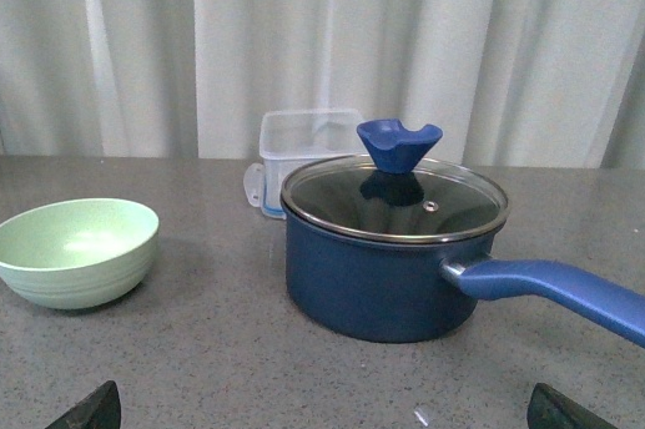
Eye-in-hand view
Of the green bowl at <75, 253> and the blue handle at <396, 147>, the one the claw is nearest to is the blue handle.
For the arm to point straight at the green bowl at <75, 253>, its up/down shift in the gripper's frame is 13.5 cm down.
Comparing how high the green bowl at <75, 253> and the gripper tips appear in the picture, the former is higher.
